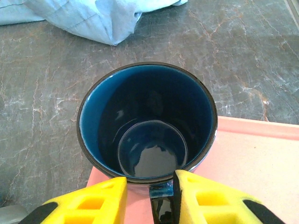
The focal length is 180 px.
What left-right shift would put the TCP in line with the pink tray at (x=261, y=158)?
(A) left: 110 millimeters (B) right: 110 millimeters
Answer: B
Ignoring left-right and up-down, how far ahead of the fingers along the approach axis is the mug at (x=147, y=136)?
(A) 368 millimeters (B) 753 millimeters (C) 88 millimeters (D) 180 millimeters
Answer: C
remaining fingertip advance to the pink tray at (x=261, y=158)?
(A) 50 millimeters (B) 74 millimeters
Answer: B
